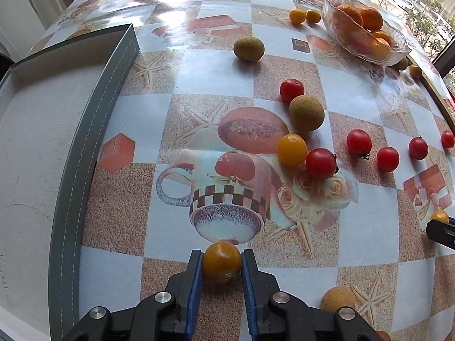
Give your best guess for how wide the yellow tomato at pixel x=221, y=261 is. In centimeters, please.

2.1

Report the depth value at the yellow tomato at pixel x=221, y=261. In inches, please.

4.3

